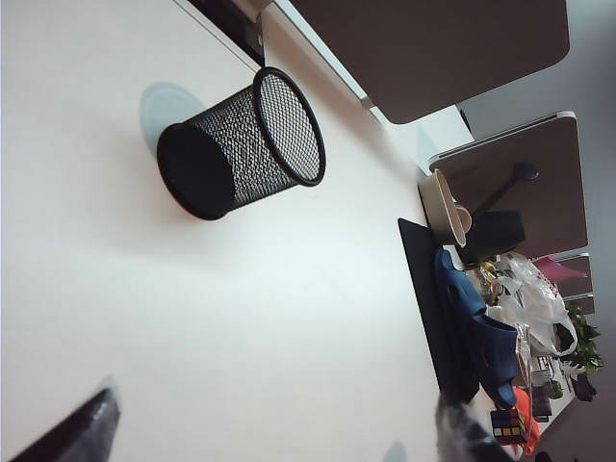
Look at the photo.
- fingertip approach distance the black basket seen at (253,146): 22.1 centimeters
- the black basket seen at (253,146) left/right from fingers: 3.5 centimeters left
